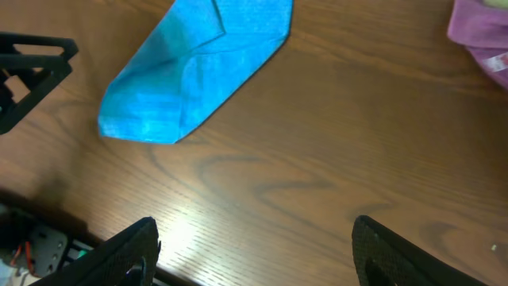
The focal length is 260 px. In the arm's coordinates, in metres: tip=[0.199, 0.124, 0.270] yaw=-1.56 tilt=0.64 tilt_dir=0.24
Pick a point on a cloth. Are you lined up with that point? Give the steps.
Cloth: at (216, 38)
Where the gripper would land, going straight down: (284, 203)
Offset right in the picture ≈ -0.108 m
Offset up in the picture ≈ 0.263 m
Picture right, in the arm's axes = (cos(yaw), sin(yaw)) = (cos(-1.56), sin(-1.56)) = (0.011, -1.000)
Picture up, in the arm's axes = (-sin(yaw), cos(yaw)) = (1.000, 0.011)
Move = offset right × picture right + offset up × picture up = -0.108 × (0.011, -1.000) + 0.263 × (1.000, 0.011) = (0.262, 0.111) m
Goal = tip + move = (0.199, 0.124) + (0.262, 0.111) = (0.461, 0.235) m
Distance to move = √(0.262² + 0.111²) = 0.285 m
Lined up (within 0.02 m)? 0.285 ≥ 0.02, so no
